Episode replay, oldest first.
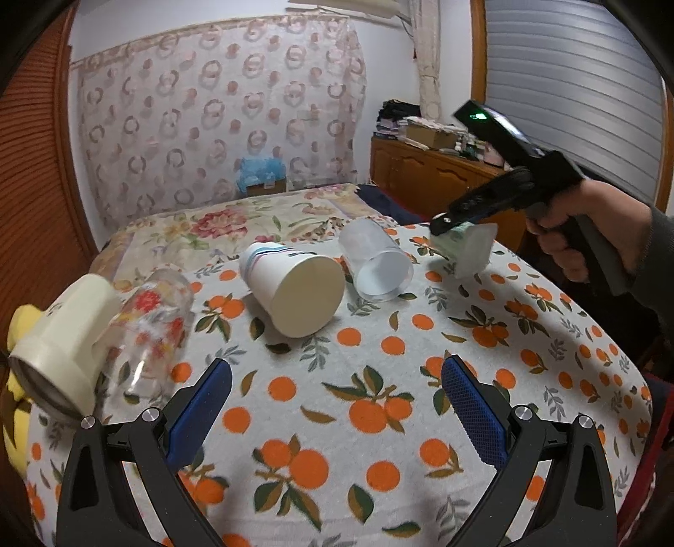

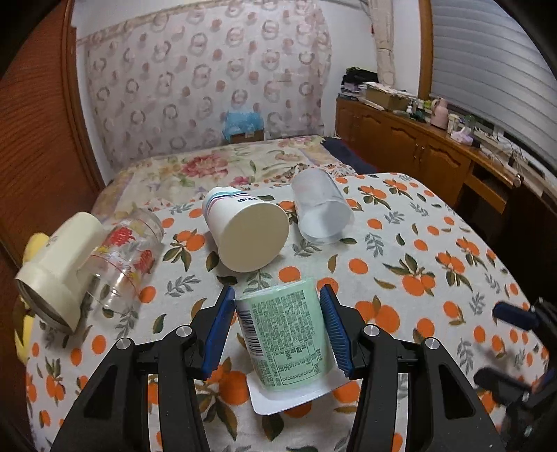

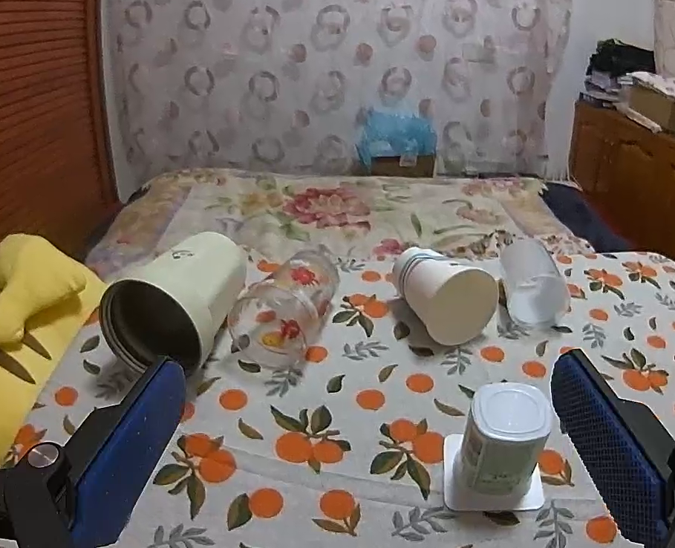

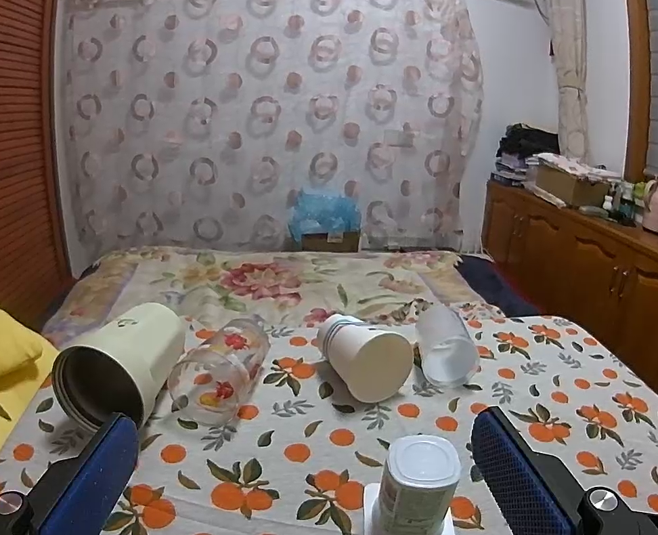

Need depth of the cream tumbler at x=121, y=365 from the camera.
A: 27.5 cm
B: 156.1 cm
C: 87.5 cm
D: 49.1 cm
A

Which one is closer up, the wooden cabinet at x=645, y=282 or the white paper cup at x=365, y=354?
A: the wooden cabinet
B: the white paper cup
B

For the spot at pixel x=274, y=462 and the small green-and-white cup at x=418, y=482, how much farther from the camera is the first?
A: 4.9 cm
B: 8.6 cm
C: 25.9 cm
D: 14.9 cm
B

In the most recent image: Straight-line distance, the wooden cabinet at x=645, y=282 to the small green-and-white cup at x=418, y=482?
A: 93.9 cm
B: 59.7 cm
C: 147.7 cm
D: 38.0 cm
C

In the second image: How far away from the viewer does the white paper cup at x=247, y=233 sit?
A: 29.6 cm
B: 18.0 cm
B

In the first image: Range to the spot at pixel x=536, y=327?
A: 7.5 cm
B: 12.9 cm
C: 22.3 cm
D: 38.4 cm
C

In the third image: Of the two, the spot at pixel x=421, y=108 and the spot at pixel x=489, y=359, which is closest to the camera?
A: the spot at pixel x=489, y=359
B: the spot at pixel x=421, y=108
A

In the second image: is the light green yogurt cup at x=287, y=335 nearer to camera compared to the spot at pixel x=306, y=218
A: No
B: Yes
B

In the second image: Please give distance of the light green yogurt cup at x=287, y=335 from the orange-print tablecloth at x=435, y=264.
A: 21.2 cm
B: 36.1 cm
A

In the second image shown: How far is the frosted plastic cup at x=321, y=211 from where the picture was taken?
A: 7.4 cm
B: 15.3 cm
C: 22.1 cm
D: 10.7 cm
C

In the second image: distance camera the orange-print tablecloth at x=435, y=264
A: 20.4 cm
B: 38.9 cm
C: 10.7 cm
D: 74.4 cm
A

